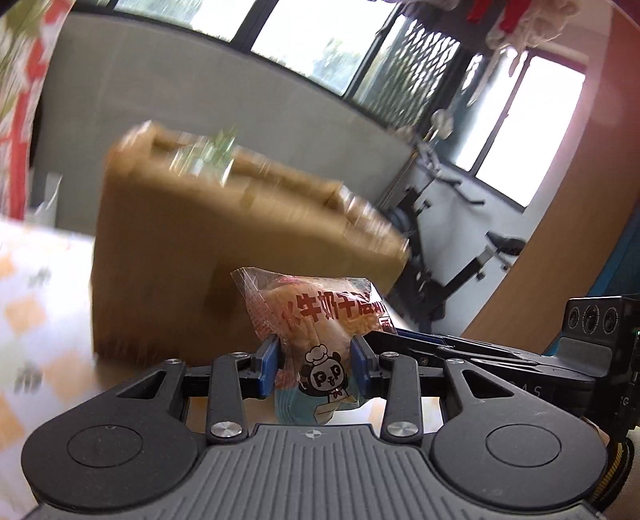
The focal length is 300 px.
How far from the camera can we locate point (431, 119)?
1868mm

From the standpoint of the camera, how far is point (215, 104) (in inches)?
46.81

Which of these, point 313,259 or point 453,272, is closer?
point 313,259

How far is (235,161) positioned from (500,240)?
130.7cm

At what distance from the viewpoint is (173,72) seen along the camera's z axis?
0.994 metres

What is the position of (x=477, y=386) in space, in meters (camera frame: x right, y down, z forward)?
(0.052, 0.037, 0.081)

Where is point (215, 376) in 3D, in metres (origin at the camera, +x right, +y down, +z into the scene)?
(-0.031, 0.033, 0.087)

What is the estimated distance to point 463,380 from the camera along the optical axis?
0.261 feet

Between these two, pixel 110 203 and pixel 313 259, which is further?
pixel 313 259

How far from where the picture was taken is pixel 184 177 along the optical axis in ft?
0.580

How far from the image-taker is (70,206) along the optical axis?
1.069m

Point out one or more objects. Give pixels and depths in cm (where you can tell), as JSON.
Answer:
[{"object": "taped brown cardboard box", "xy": [208, 256], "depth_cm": 20.9}, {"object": "flowered checkered tablecloth", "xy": [28, 320]}, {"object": "clear-wrapped bread snack", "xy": [320, 320]}]

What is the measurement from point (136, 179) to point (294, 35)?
5.347 ft

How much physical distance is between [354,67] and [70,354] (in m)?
1.925

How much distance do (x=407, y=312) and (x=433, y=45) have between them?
6.426 feet

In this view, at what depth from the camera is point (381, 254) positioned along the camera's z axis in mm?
260

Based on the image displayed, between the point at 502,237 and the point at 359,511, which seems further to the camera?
the point at 502,237

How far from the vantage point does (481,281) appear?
1414mm
